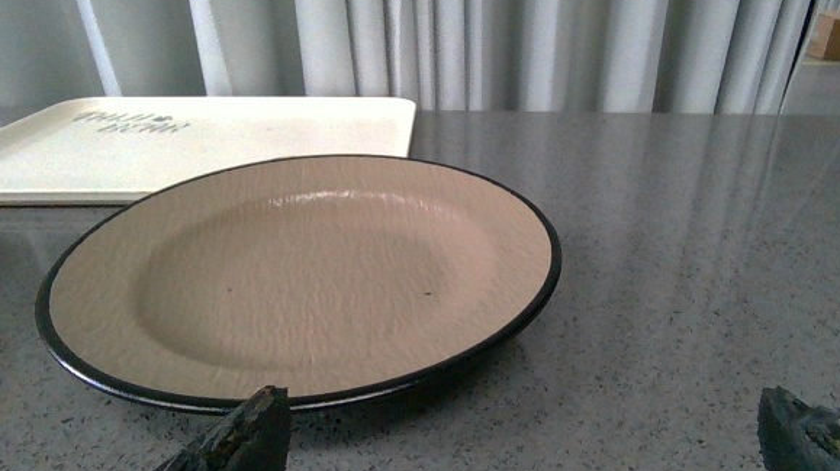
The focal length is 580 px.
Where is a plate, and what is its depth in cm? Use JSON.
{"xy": [292, 270], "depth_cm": 29.6}
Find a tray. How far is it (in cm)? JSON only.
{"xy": [190, 144], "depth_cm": 54.1}
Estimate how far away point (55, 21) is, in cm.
65.7
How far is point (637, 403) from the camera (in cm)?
24.6
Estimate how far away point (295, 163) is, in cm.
35.2
